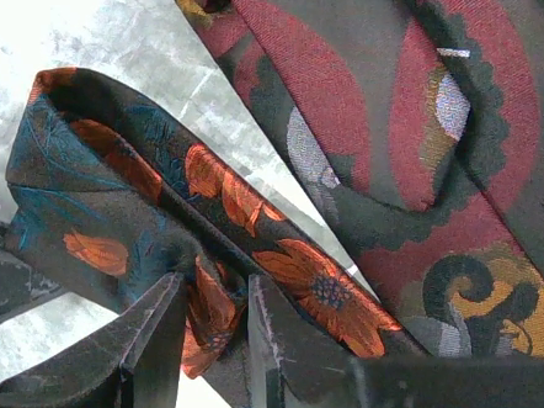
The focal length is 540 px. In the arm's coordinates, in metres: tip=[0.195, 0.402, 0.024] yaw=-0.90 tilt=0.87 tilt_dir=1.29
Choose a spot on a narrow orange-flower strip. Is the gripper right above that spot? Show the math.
Narrow orange-flower strip: pixel (309, 274)
Where the gripper would land: (216, 286)
Offset right in the picture ≈ 0.026 m
Offset up in the picture ≈ 0.007 m
Picture right, in the arm's axes = (cos(yaw), sin(yaw)) = (cos(-0.90), sin(-0.90)) = (0.622, -0.783)
Picture up, in the arm's axes = (-sin(yaw), cos(yaw)) = (0.783, 0.622)
Move = offset right × picture right + offset up × picture up = 0.026 × (0.622, -0.783) + 0.007 × (0.783, 0.622) = (0.022, -0.016) m
Goal = tip + move = (0.195, 0.402) + (0.022, -0.016) = (0.217, 0.386) m
Distance to move = √(0.022² + (-0.016)²) = 0.027 m
Lined up (within 0.02 m)? 0.027 ≥ 0.02, so no
